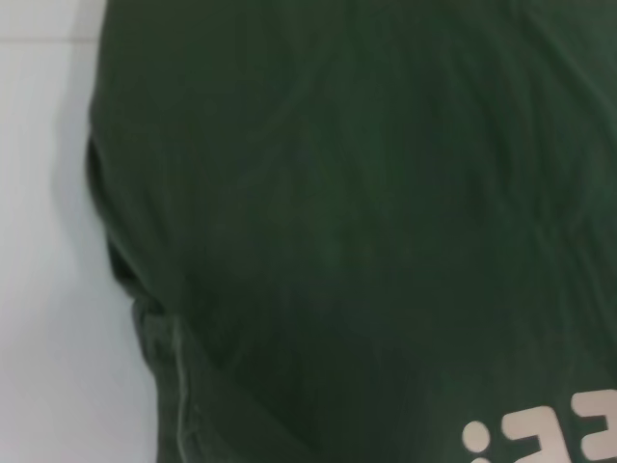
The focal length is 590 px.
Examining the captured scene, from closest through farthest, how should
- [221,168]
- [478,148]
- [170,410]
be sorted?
[170,410]
[221,168]
[478,148]

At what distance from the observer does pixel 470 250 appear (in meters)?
0.313

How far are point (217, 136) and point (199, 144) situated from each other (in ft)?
0.034

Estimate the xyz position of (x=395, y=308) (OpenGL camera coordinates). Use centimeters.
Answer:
(4.6, -3.6, -29.1)

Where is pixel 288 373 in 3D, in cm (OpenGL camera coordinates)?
(-0.6, -6.2, -26.4)

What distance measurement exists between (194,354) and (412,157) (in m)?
0.159

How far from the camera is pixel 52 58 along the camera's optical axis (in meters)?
0.296

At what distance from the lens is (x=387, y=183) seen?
1.032 ft

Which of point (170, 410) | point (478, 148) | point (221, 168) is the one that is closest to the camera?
point (170, 410)

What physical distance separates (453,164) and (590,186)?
8.7 cm

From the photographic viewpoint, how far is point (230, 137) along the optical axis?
0.986 feet

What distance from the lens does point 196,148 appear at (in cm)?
29.3

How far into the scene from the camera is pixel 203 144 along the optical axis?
0.295 metres

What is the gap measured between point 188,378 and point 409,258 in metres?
0.126

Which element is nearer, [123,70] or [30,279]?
[30,279]

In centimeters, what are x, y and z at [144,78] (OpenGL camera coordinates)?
(-8.0, 7.9, -30.0)

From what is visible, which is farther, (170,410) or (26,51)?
(26,51)

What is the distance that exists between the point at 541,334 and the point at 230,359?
163mm

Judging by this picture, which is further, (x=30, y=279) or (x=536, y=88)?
(x=536, y=88)

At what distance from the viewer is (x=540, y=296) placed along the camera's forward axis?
0.315 m

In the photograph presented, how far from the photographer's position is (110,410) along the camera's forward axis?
0.248 metres

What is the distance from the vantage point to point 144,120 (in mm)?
291

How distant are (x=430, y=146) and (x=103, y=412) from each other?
0.704 ft
